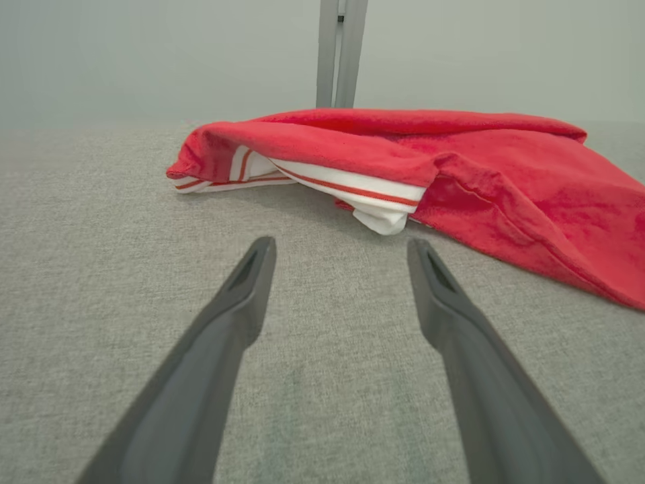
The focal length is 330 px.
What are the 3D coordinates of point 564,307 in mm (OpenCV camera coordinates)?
(142, 39, 188)

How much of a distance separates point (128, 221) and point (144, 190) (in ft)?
0.111

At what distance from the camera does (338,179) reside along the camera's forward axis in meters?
0.191

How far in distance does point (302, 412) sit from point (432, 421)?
0.057 m

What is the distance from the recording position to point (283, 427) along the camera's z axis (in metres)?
0.139

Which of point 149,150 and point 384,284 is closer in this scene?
point 384,284

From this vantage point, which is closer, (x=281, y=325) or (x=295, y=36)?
(x=281, y=325)

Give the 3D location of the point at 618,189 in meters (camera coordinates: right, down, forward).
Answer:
(0.208, -0.036, 0.217)

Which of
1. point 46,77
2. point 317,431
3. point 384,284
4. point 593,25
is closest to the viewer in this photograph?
point 317,431

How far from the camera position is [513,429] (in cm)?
5.5

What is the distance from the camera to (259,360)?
0.513ft

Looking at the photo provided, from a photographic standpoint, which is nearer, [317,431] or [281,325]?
[317,431]

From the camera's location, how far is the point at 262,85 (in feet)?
2.007

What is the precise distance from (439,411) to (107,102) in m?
0.704

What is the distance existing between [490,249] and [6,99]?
0.783 meters

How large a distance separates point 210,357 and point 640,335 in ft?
0.774

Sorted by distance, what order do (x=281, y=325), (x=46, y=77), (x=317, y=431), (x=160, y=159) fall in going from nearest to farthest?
(x=317, y=431), (x=281, y=325), (x=160, y=159), (x=46, y=77)

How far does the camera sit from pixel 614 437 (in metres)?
0.144

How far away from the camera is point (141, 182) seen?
0.246 metres

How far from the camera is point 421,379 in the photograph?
0.510 feet

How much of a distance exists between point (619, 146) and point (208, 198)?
1.533 ft

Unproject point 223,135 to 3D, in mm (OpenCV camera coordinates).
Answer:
(-60, -65, 199)

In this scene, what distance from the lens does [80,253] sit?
0.639 ft
